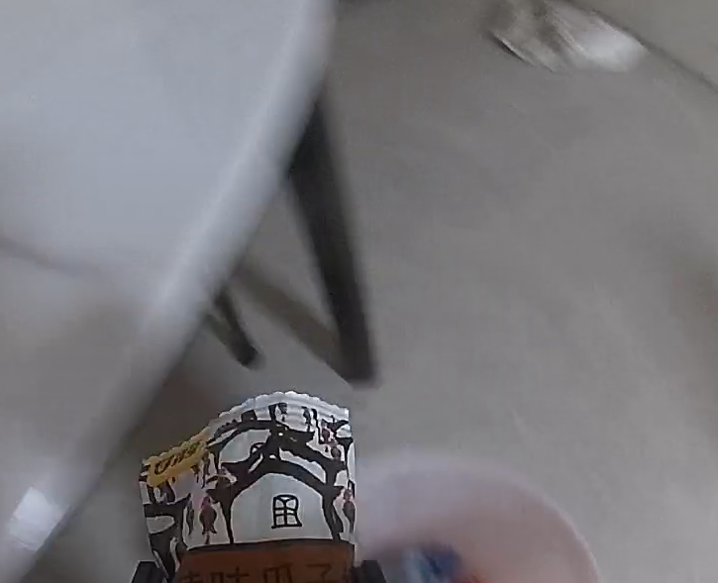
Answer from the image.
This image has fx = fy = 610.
point-to-point distance pixel 658,276–the sunflower seed packet @ 258,559: 119.4 cm.
depth reading for the bin @ 546,569: 41.5 cm.
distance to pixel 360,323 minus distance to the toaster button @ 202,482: Can't see any toaster button.
